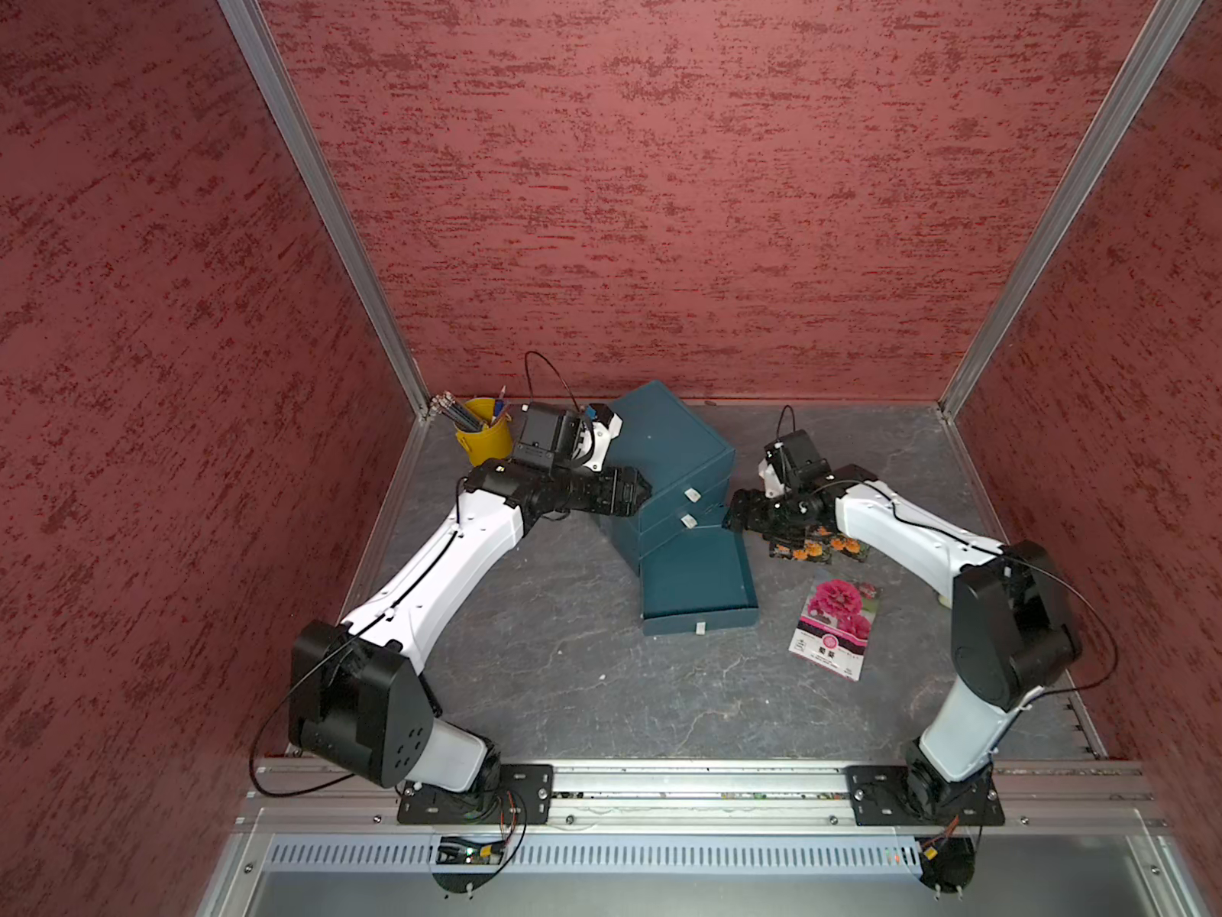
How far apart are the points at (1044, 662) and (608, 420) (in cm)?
54.3
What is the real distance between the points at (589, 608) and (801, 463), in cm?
44.0
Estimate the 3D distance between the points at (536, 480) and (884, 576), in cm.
68.2
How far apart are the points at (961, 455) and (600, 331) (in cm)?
82.9
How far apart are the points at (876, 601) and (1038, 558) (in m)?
0.471
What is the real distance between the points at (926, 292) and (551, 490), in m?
0.845
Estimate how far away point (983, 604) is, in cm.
47.2
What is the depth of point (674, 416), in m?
0.917
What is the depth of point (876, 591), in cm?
94.7
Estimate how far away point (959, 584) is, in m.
0.493
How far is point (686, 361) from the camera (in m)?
1.185
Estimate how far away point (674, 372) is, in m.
1.207
